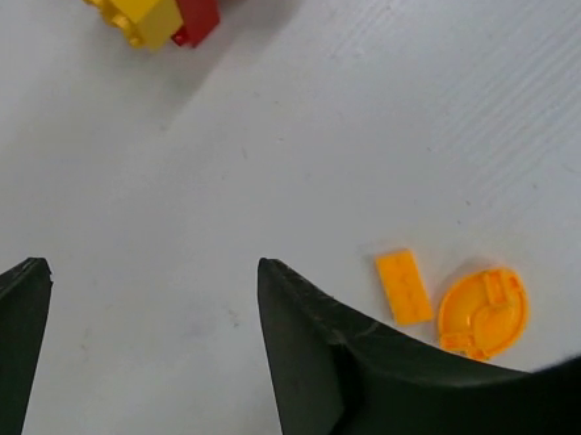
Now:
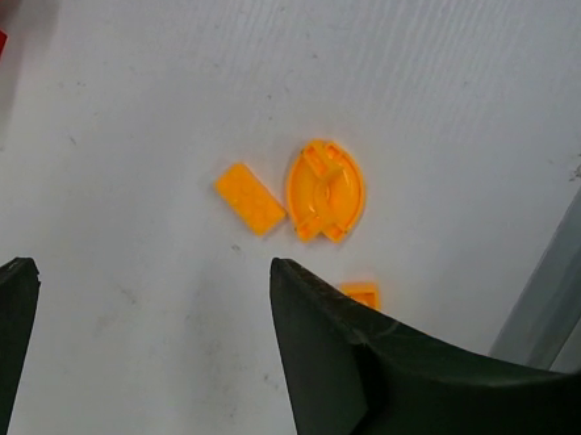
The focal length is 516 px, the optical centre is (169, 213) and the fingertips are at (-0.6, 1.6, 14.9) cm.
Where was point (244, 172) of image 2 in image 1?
[410, 261]
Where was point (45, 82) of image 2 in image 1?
[240, 84]
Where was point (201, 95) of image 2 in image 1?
[400, 170]
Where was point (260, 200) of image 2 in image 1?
[416, 294]
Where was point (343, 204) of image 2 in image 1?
[495, 333]
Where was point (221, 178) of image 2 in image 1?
[386, 257]
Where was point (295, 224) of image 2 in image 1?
[440, 330]
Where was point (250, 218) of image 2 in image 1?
[398, 307]
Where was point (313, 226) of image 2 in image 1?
[461, 342]
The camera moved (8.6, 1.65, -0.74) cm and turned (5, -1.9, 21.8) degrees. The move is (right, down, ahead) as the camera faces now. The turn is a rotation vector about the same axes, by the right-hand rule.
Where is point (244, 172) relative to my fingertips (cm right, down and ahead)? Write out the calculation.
In image 1: (410, 261)
Lens distortion: small
With the camera's turn undone = (410, 261) rotated by (-5, 1.9, -21.8) degrees = (441, 208)
Shift in x = 441 - 244 = 197 px
Pixels from centre = 441 - 169 = 272 px
Depth = (focal length × move right - pixels from centre × move ahead) / shift = (516 × 8.6 - 272 × (-0.74)) / 197 = (4437.6 - (-201.28)) / 197 = 4638.88 / 197 = 23.5 cm
Right of the camera = (x - centre x) × depth / focal length = (244 - 169) × 23.5 / 516 = 3.4 cm
Down from the camera = (y - centre y) × depth / focal length = (172 - 213) × 23.5 / 516 = -1.9 cm
From the fingertips = (right, down, depth) - fingertips = (3.4, -1.9, 23.5) - (-0.6, 1.6, 14.9) = (4.0, -3.5, 8.6) cm
Between the fingers? no
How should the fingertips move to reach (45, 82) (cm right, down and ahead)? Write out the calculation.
In image 1: (240, 84)
Lens distortion: small
With the camera's turn undone = (240, 84) rotated by (-5, 1.9, -21.8) degrees = (212, 110)
Shift in x = 212 - 45 = 167 px
Pixels from centre = 212 - 169 = 43 px
Depth = (focal length × move right - pixels from centre × move ahead) / shift = (516 × 8.6 - 43 × (-0.74)) / 167 = (4437.6 - (-31.82)) / 167 = 4469.42 / 167 = 26.8 cm
Right of the camera = (x - centre x) × depth / focal length = (45 - 169) × 26.8 / 516 = -6.4 cm
Down from the camera = (y - centre y) × depth / focal length = (82 - 213) × 26.8 / 516 = -6.8 cm
From the fingertips = (right, down, depth) - fingertips = (-6.4, -6.8, 26.8) - (-0.6, 1.6, 14.9) = (-5.8, -8.4, 11.9) cm
Between the fingers? no
